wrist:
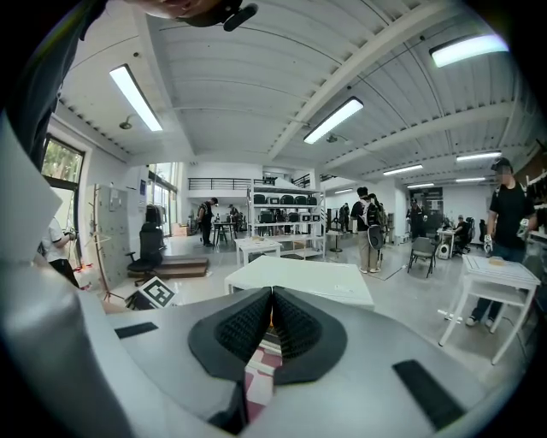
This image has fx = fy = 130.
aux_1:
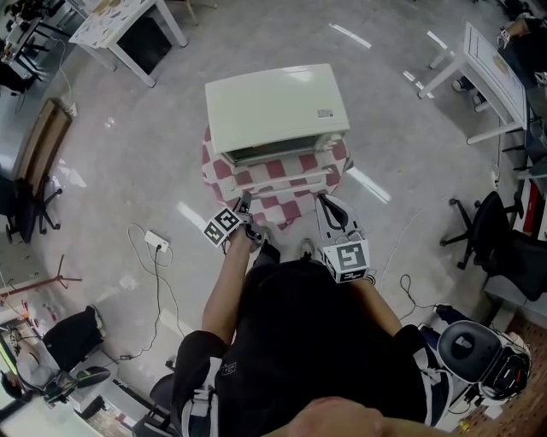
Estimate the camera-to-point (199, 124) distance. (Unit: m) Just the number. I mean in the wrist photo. 1.81
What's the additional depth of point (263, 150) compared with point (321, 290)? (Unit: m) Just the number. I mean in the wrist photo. 2.80
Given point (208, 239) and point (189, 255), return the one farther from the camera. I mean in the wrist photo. point (208, 239)
